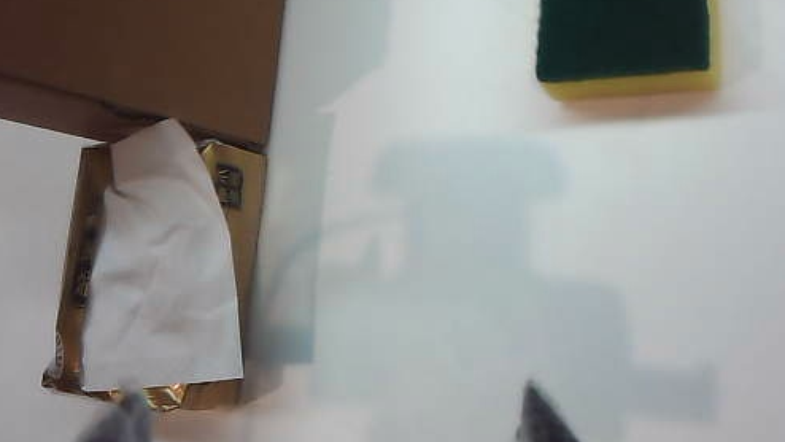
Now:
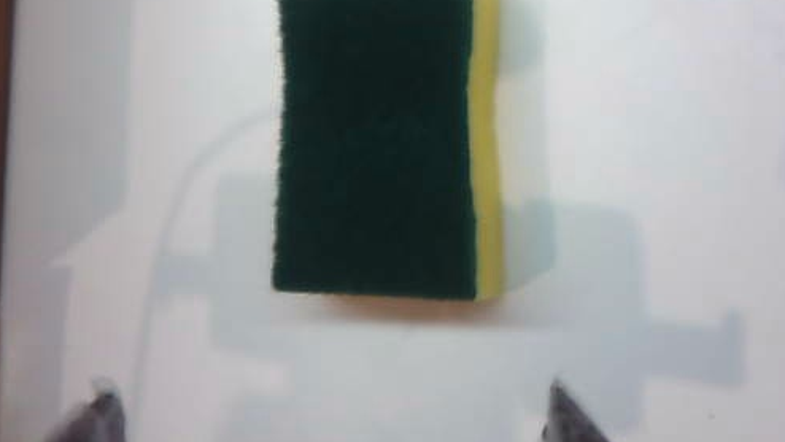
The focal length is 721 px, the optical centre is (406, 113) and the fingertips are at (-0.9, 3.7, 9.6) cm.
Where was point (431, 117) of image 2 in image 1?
out of view
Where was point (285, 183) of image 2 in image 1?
[546, 8]
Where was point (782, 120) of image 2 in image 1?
out of view
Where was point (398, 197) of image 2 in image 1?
[643, 7]
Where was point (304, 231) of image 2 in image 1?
[560, 41]
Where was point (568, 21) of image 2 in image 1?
out of view
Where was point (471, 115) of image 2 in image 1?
out of view
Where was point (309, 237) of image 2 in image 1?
[564, 45]
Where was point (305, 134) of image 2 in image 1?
out of view
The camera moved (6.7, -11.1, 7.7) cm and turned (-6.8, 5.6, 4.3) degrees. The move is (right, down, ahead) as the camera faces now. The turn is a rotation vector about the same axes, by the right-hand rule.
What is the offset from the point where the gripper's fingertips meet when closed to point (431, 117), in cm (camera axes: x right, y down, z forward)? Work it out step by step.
In image 1: out of view, so can't triangulate
Estimated depth ≈ 22.1 cm
Right of the camera = (x - centre x) · depth / focal length = (431 - 406) · 22.1 / 721 = 0.8 cm
Down from the camera = (y - centre y) · depth / focal length = (117 - 113) · 22.1 / 721 = 0.1 cm
From the fingertips = (right, down, depth) - fingertips = (0.8, 0.1, 22.1) - (-0.9, 3.7, 9.6) = (1.7, -3.6, 12.5) cm
Is that point where the fingertips would close? no
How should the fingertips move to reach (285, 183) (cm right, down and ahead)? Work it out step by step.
In image 1: (546, 8)
Lens distortion: small
With the camera's turn undone = (546, 8) rotated by (6.8, -5.6, -4.3) degrees = (465, -87)
Shift in y = -87 - 183 = -270 px
Pixels from centre = -87 - 113 = -200 px
Depth = (focal length · move down - pixels from centre · move ahead) / shift = (721 · (-11.1) - (-200) · 7.7) / (-270) = (-8003.1 - (-1540)) / (-270) = -6463.1 / (-270) = 23.9 cm
Right of the camera = (x - centre x) · depth / focal length = (285 - 406) · 23.9 / 721 = -4.0 cm
Down from the camera = (y - centre y) · depth / focal length = (183 - 113) · 23.9 / 721 = 2.3 cm
From the fingertips = (right, down, depth) - fingertips = (-4.0, 2.3, 23.9) - (-0.9, 3.7, 9.6) = (-3.1, -1.4, 14.3) cm
Is that point where the fingertips would close? no
